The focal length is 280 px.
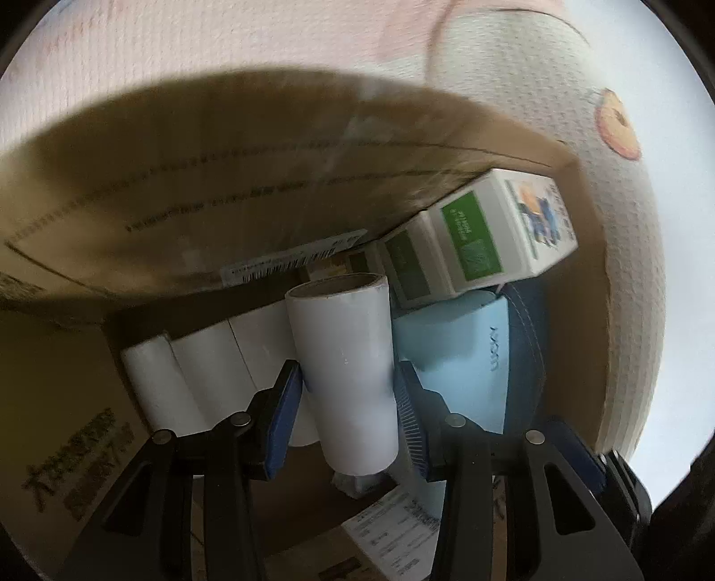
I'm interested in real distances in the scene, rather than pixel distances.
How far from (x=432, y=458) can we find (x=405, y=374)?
0.148 ft

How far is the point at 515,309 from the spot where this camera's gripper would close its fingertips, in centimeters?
9.4

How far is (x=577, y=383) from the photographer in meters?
0.141

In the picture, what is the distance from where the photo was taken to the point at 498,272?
0.325 ft

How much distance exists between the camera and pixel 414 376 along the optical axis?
10.4cm

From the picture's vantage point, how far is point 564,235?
0.112 metres

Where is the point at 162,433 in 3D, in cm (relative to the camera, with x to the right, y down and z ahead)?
(-5.9, 4.2, 6.1)

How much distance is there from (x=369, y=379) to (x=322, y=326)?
0.092 feet

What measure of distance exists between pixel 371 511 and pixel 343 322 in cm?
15.4

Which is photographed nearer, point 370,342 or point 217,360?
point 370,342

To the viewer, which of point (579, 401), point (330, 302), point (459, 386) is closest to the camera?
point (330, 302)

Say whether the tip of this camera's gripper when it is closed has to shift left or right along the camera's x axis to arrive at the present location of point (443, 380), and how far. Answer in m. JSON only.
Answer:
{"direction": "right", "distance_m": 0.039}

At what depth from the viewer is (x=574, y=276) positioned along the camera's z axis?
13.3 cm

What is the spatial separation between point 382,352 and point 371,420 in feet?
0.100

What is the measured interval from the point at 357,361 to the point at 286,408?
31mm

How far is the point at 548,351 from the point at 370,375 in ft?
0.474

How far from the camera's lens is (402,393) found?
0.328 feet

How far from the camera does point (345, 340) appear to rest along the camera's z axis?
9.6 cm

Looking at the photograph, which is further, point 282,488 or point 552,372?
point 282,488

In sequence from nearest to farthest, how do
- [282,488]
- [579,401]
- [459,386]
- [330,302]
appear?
1. [330,302]
2. [459,386]
3. [579,401]
4. [282,488]

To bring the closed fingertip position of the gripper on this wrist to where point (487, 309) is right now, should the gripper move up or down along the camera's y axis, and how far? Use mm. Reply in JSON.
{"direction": "up", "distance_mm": 29}

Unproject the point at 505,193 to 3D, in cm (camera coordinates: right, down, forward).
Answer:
(5.8, -4.0, 8.8)

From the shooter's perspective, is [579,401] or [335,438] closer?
[335,438]

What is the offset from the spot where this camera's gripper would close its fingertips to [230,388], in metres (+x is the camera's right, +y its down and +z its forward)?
(-0.077, 0.022, 0.023)

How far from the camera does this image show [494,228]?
0.094m

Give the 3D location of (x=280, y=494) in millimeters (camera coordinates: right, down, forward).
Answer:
(-64, 172, 188)

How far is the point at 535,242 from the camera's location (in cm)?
9.3
